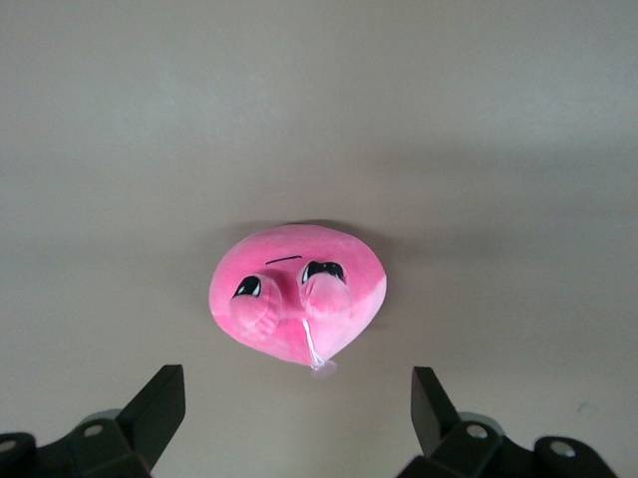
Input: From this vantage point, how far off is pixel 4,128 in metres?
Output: approximately 0.455 m
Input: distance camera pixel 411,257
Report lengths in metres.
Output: approximately 0.486 m
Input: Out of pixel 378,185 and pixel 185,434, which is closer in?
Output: pixel 378,185
